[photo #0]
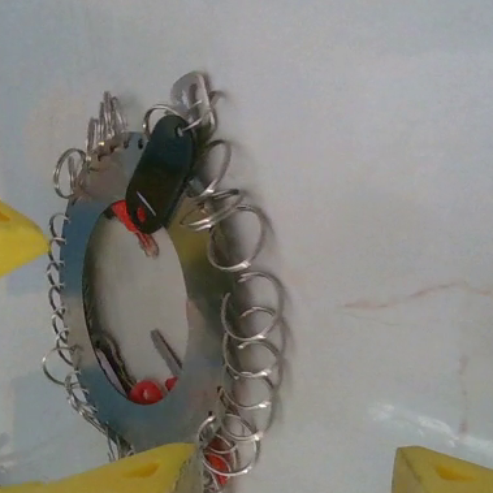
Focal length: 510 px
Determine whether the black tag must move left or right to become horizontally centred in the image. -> right
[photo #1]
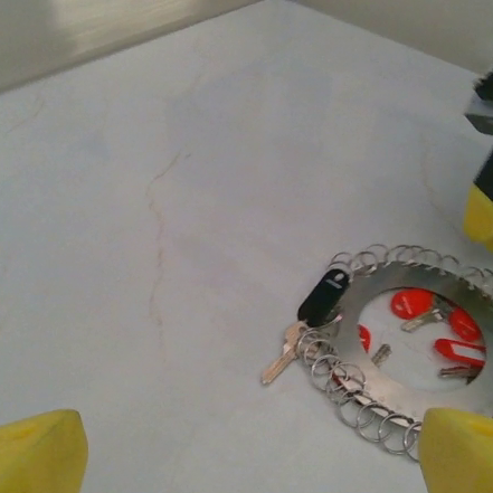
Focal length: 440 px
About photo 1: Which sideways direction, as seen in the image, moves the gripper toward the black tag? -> right
